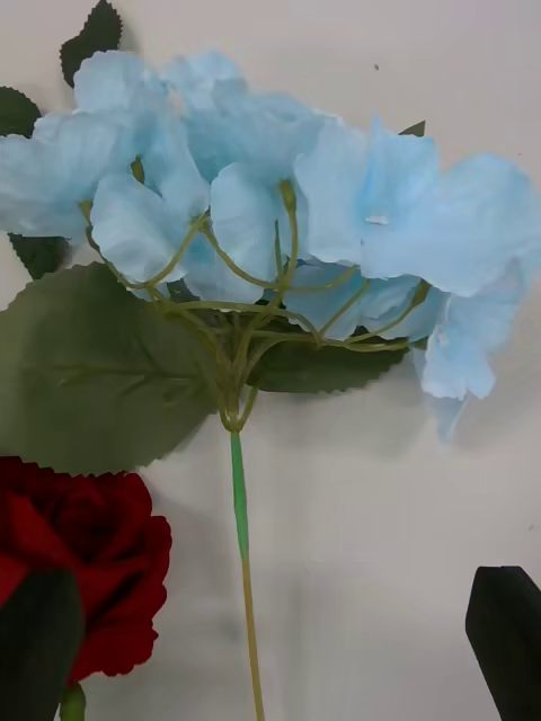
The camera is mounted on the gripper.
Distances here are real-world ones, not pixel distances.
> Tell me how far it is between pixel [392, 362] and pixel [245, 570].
100mm
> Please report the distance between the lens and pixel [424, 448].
171mm
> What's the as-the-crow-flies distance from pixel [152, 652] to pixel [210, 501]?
67mm
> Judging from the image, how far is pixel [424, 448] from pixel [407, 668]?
84mm
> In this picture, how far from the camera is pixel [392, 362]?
173mm
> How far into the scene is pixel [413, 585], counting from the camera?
169mm
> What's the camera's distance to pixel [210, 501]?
181mm
